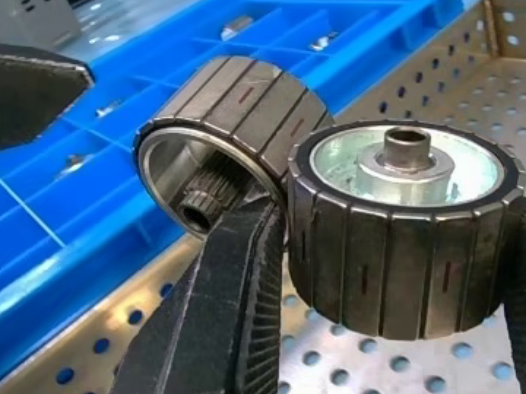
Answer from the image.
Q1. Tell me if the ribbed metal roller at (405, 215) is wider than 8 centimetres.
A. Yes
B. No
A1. B

